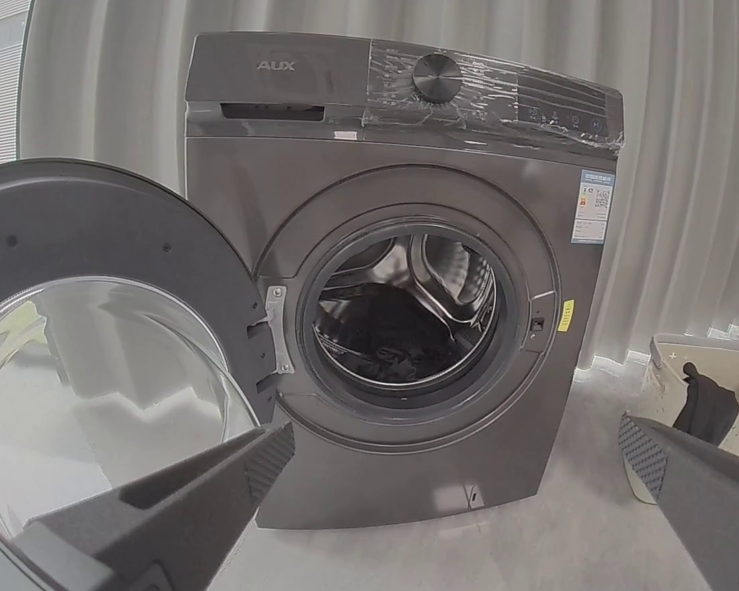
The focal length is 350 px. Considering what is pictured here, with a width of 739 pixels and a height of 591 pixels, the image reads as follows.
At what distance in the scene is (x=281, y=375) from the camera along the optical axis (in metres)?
0.505

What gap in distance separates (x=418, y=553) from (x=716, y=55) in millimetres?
1794

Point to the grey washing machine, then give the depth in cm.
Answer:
[408, 137], 37.7 cm

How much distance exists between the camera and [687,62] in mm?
677

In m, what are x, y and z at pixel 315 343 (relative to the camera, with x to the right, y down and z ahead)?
(-0.076, 0.068, 0.495)

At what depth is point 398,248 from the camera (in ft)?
2.344

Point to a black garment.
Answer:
[707,402]

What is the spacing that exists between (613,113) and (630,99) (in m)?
0.653

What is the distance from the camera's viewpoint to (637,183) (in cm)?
86.5

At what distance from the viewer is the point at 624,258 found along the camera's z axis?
96.4 centimetres

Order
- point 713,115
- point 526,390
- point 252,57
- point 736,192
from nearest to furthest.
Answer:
point 252,57, point 526,390, point 713,115, point 736,192

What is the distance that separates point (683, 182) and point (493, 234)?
1060mm

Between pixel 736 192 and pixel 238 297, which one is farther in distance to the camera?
pixel 736 192

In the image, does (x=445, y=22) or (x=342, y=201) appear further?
(x=445, y=22)

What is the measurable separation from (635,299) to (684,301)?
0.365m

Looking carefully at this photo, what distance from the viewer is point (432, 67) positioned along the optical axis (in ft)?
1.109

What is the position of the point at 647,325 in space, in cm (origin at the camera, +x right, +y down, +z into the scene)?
(108.0, 15.1, 109.2)

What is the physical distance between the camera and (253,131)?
1.212ft

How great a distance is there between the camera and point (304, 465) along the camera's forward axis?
57.0 cm
